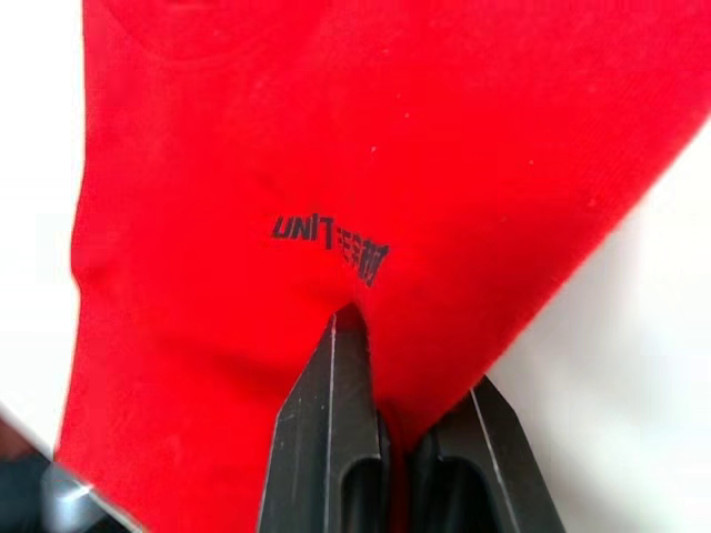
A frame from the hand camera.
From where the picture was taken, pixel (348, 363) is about 7 centimetres away.
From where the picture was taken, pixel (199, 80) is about 13 centimetres away.
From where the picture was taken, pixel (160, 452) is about 13 centimetres away.
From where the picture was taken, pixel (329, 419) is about 6 centimetres away.
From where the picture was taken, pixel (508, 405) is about 6 centimetres away.
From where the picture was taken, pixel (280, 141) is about 11 centimetres away.
